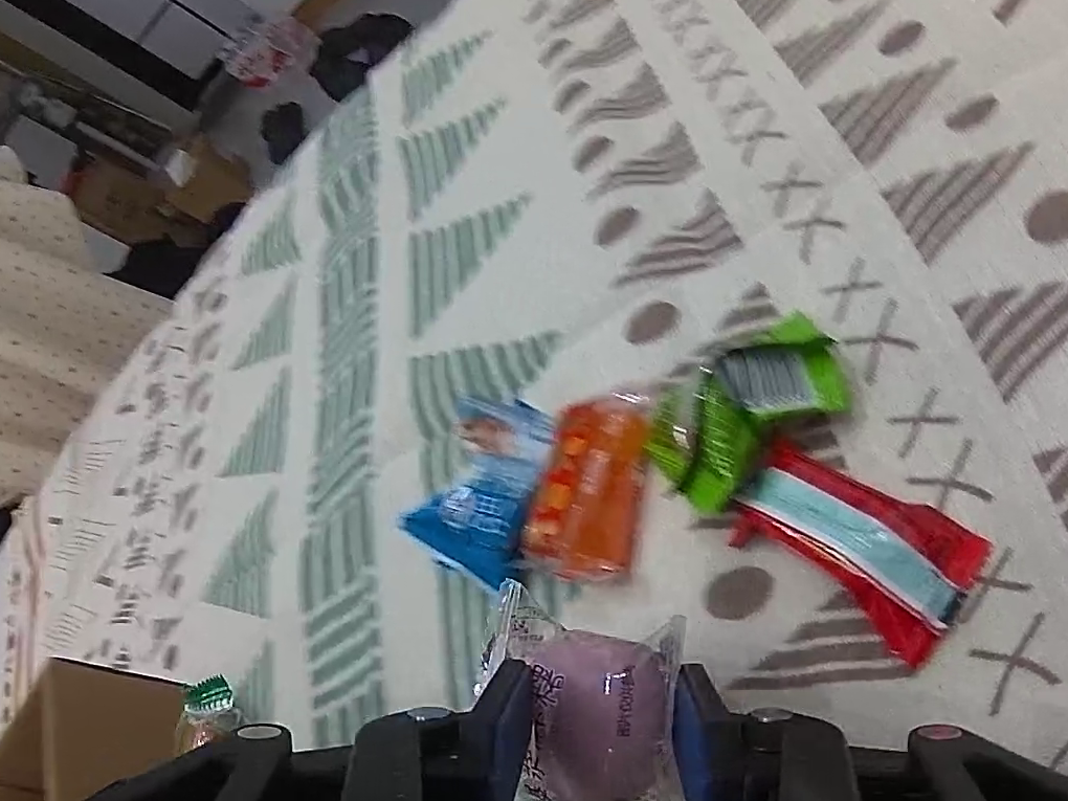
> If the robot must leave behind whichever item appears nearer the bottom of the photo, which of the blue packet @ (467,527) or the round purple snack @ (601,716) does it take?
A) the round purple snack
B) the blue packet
B) the blue packet
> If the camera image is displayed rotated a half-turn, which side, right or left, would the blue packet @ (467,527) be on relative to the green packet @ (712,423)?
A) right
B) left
A) right
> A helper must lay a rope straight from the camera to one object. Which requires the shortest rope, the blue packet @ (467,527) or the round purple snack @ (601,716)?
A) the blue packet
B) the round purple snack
B) the round purple snack
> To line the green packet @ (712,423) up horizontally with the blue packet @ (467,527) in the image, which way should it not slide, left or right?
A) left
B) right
B) right
